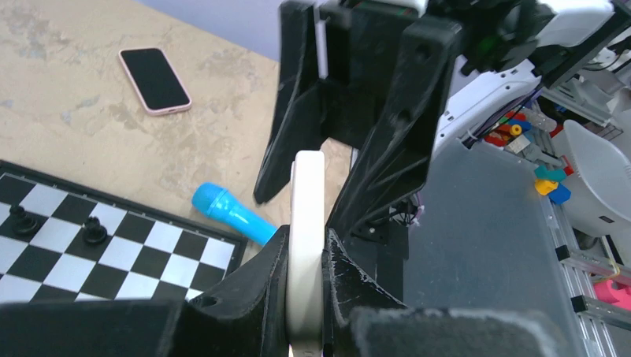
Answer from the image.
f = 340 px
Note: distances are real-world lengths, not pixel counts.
The distance separating point [54, 213] and point [222, 14] is roughly 50cm.
Point [543, 274] has a depth from the camera of 67cm.
From the viewpoint of this photo, point [222, 14] is 71cm away.
